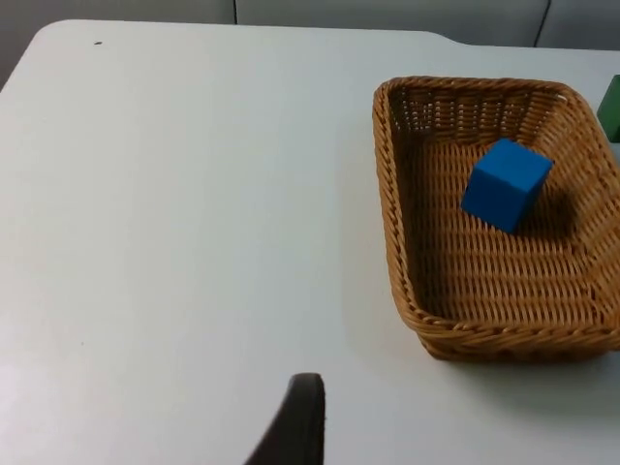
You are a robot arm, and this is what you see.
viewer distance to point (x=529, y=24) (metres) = 0.794
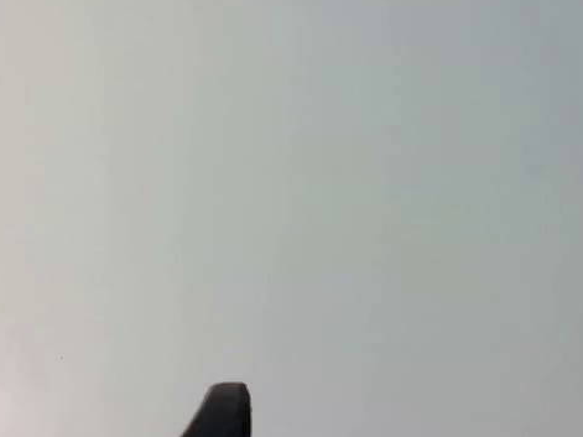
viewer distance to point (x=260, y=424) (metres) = 0.429
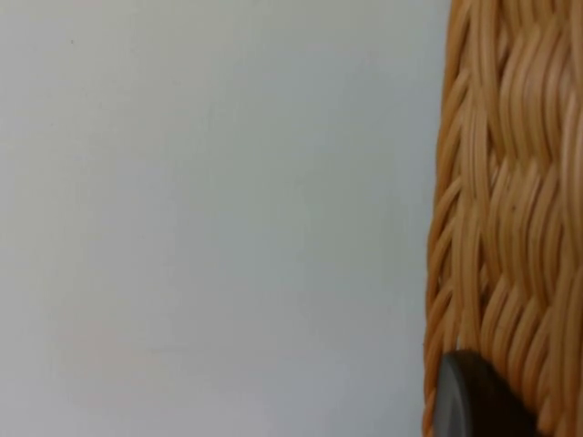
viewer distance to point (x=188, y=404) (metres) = 0.218
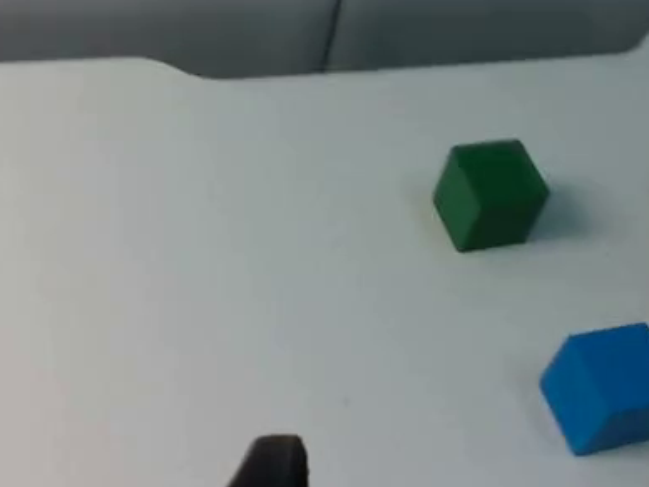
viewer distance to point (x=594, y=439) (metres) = 0.548
